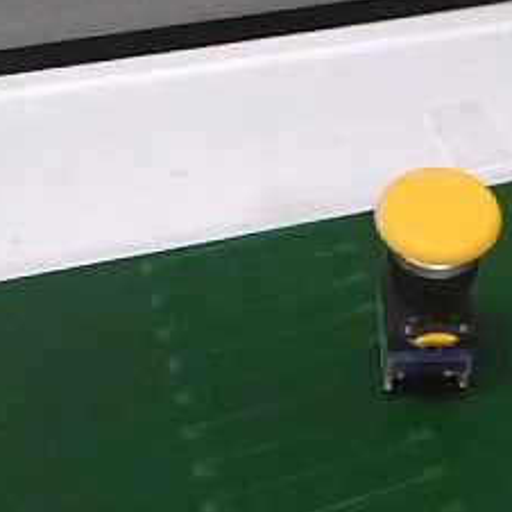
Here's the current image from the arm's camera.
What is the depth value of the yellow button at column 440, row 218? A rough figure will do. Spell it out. Thirteen inches.
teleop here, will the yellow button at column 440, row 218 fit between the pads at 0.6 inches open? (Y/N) N.
